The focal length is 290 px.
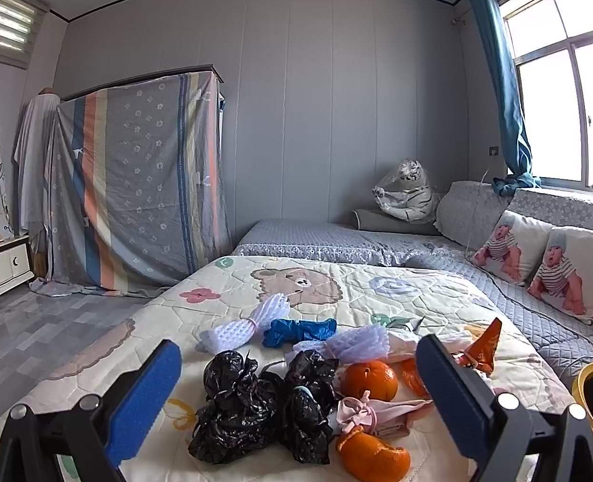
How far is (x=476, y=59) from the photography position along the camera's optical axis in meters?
1.992

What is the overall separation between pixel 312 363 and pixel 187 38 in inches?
116.65

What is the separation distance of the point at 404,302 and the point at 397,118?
7.495 feet

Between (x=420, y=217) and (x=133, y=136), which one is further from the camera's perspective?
(x=420, y=217)

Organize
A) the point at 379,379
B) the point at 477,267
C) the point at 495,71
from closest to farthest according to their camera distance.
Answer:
the point at 379,379 → the point at 477,267 → the point at 495,71

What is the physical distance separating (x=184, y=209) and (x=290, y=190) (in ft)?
3.051

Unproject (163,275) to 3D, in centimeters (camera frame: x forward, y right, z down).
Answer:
(200.6, -99.6, 24.9)

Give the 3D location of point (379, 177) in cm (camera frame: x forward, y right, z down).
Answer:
(245.5, 72.3, -56.1)

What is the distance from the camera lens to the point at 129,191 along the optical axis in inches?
74.41

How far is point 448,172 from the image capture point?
8.029ft

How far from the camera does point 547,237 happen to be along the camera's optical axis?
1016 mm

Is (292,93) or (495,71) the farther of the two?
(292,93)

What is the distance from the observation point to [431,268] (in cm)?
128.0

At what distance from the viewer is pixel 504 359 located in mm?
327

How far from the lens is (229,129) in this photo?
2344 millimetres

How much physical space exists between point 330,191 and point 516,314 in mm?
1898

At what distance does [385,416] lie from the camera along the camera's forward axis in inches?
9.15
